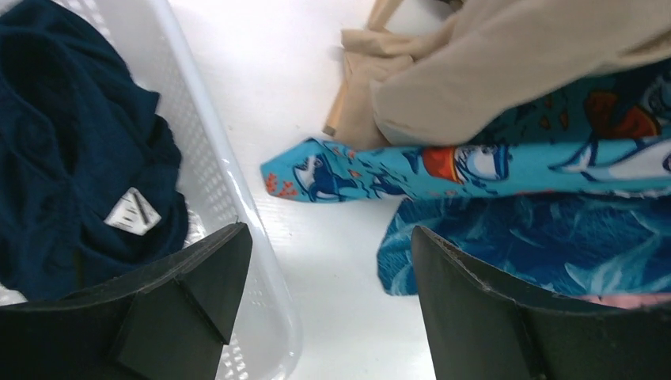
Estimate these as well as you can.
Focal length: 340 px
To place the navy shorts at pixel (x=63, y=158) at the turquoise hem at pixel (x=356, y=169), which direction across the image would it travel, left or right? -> right
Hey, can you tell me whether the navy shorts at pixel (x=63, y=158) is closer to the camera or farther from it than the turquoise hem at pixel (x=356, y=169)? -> closer
